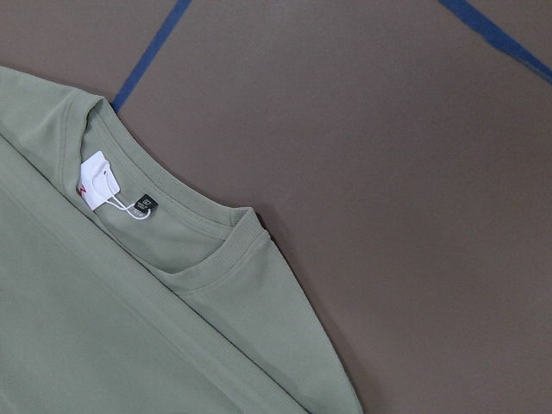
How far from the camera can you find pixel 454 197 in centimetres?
25.2

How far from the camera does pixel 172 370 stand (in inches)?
13.19

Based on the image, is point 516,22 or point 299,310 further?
point 299,310

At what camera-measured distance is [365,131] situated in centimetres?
26.7

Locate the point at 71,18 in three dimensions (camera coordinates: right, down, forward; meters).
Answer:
(-0.175, -0.159, 0.338)

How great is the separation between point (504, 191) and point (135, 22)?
0.973 ft

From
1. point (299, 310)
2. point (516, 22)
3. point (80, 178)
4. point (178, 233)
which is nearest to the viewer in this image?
point (516, 22)

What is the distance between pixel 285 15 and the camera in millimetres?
278

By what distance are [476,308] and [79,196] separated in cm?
32.3

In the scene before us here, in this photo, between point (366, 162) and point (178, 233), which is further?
point (178, 233)

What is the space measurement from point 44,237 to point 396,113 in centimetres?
32.4

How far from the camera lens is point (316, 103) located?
276mm

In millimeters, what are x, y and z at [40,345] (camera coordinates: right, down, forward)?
(-228, 135, 384)

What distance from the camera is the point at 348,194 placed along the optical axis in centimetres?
27.4

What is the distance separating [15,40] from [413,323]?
16.18 inches

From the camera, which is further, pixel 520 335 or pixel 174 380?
pixel 174 380

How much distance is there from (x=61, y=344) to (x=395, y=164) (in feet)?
1.12

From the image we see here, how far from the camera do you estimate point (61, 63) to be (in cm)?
34.5

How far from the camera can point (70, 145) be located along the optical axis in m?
0.35

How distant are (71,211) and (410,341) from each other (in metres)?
0.30

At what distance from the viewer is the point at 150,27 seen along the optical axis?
314 millimetres

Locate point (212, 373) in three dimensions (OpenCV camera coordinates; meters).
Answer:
(-0.052, 0.135, 0.322)

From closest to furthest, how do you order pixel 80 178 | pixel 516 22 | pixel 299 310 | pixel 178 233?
pixel 516 22 < pixel 299 310 < pixel 178 233 < pixel 80 178
